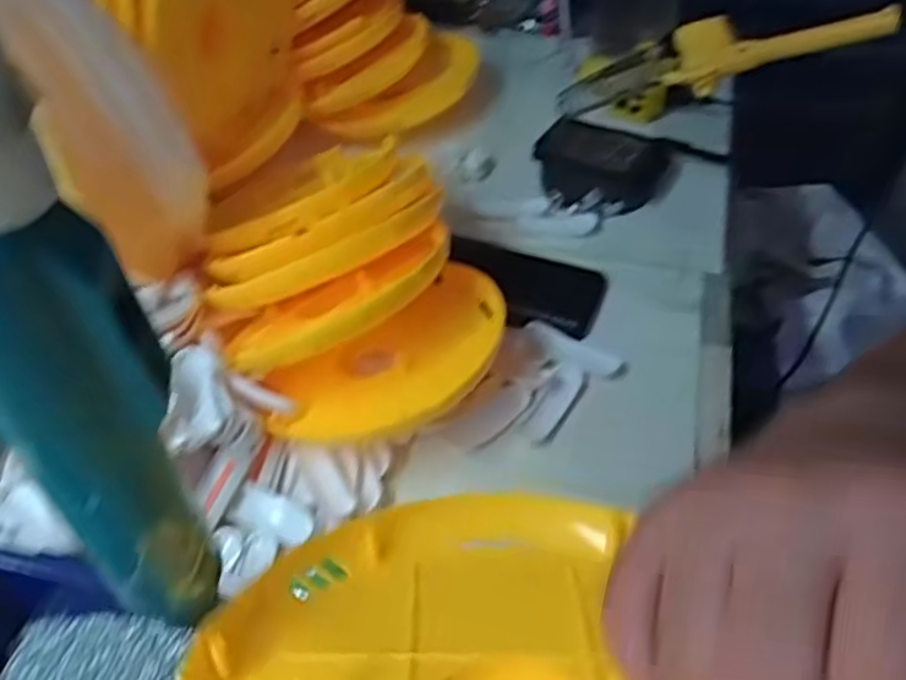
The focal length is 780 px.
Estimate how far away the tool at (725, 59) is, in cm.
57.2
